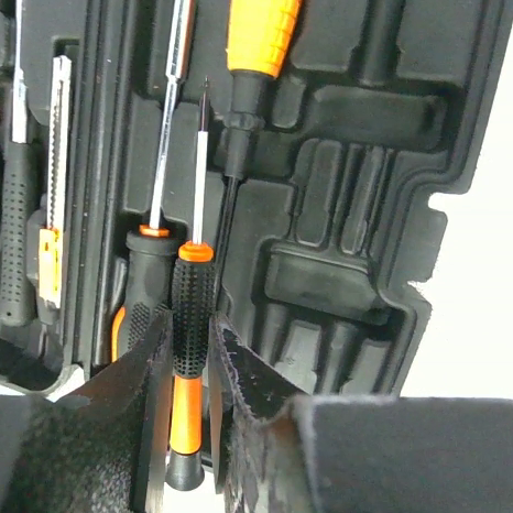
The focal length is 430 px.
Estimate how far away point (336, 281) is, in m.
0.187
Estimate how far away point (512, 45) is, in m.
0.160
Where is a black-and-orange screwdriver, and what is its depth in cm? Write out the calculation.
Location: (193, 281)
Edge pixels: (172, 284), (213, 285)
Size in the image = √((213 - 172)² + (285 - 284)²) = 41 px
Real size ≈ 1.3 cm
Distance = focal length × real size / size in the image = 430 × 1.3 / 41 = 13.6 cm
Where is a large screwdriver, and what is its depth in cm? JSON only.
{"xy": [261, 24], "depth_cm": 16.1}
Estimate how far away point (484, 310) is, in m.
0.181
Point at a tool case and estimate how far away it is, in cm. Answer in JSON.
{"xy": [379, 104], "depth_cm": 17.2}
